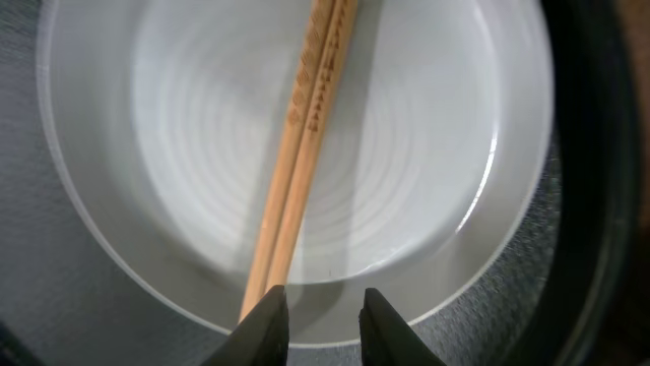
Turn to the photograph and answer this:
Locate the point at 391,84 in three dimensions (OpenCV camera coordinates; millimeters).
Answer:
(27, -38, 129)

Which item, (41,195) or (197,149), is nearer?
(197,149)

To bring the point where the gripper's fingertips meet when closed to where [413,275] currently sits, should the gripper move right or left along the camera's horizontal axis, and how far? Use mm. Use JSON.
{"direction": "right", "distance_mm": 40}

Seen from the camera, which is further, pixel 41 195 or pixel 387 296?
pixel 41 195

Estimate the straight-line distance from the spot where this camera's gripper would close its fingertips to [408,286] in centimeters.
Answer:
6.2

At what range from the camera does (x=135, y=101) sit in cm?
14.6

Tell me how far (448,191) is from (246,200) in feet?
0.292

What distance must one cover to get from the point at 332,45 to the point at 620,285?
0.144 meters

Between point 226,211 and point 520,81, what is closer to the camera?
point 520,81

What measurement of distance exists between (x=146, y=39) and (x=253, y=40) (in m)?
0.046

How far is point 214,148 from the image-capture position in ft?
0.484

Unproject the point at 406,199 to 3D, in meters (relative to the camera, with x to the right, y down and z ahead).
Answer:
(0.036, 0.008, 0.141)

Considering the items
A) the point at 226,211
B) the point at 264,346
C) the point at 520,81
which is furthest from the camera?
the point at 226,211

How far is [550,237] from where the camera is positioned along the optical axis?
139 millimetres

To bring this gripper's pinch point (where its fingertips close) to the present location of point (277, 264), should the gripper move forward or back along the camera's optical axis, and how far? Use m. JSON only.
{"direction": "forward", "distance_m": 0.043}

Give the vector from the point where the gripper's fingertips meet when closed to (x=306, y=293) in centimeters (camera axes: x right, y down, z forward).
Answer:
(-0.8, 1.9, 6.6)

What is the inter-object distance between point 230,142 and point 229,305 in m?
0.078

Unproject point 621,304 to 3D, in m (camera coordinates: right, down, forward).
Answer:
(0.133, 0.054, 0.145)

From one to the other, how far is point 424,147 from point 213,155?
9.1 cm

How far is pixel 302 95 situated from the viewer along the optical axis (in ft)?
0.403

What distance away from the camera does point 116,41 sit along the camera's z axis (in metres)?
0.137

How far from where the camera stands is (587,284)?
0.434ft

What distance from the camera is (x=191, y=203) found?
157 millimetres

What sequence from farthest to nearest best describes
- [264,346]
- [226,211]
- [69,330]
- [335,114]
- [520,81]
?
[69,330] → [226,211] → [335,114] → [520,81] → [264,346]

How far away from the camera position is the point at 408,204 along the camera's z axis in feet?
0.464

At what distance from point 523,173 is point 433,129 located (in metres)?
0.036

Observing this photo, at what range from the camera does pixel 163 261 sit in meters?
0.158
